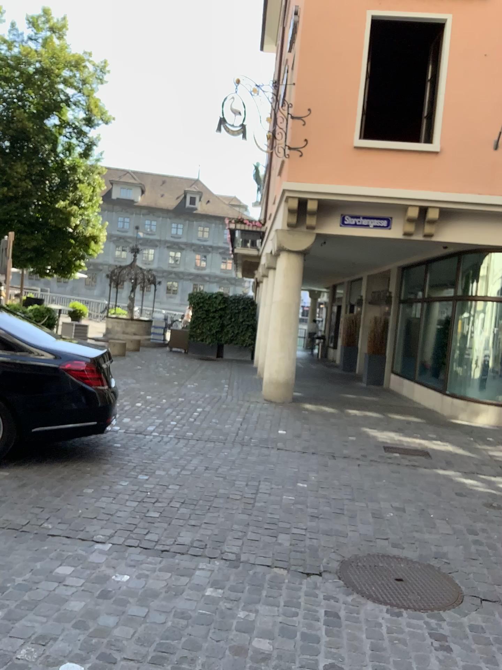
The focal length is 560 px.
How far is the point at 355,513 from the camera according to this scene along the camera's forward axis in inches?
172

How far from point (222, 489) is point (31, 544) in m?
1.66

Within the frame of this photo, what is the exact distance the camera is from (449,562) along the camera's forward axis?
3.67 m

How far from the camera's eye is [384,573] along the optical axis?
3.44 metres

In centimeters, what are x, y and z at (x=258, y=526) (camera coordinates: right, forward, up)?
(5, 396, -136)

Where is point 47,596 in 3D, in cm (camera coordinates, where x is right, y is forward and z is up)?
(-102, 280, -131)

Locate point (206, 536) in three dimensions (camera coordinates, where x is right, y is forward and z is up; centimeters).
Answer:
(-30, 371, -134)

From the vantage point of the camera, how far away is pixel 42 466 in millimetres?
4898

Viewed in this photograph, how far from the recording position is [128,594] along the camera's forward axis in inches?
114

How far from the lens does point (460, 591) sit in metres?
3.28

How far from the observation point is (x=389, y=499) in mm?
4691

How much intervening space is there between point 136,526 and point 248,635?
4.65ft

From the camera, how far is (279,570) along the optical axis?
3316 millimetres

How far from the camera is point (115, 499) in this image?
4246mm
